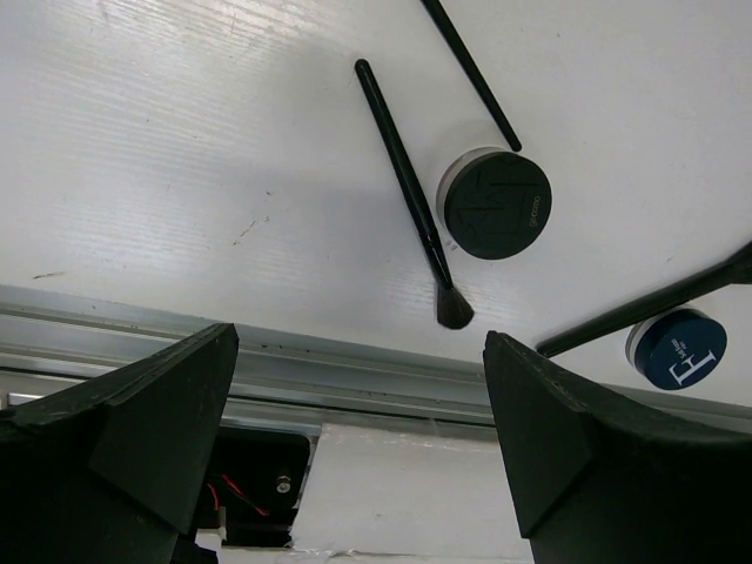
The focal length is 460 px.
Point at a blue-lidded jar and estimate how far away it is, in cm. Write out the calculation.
Pixel: (675, 347)
Endpoints: (637, 368), (722, 326)
Span in pixels = √((722 − 637)² + (368 − 326)²) = 95 px
Physical span ≈ 6.5 cm
Depth = focal length × physical span ÷ span in pixels = 460 × 6.5 ÷ 95 = 31.5 cm
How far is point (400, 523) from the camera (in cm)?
39.7
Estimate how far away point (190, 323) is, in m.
0.30
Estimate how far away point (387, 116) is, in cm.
25.2
